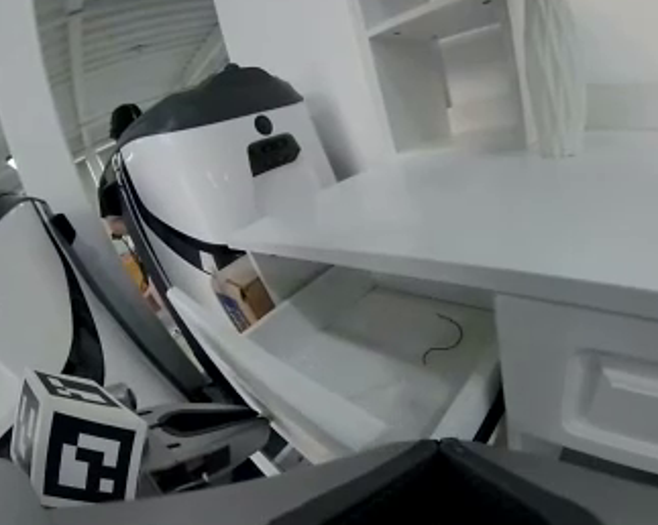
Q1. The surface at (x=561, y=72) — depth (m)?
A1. 0.255 m

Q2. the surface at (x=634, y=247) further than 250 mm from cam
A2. no

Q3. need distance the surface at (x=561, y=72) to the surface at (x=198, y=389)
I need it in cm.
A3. 156.8 cm

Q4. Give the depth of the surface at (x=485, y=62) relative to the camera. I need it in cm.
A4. 57.4 cm

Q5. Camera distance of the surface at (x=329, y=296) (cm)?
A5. 52.3 cm

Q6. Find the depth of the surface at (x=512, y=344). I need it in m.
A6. 0.157 m

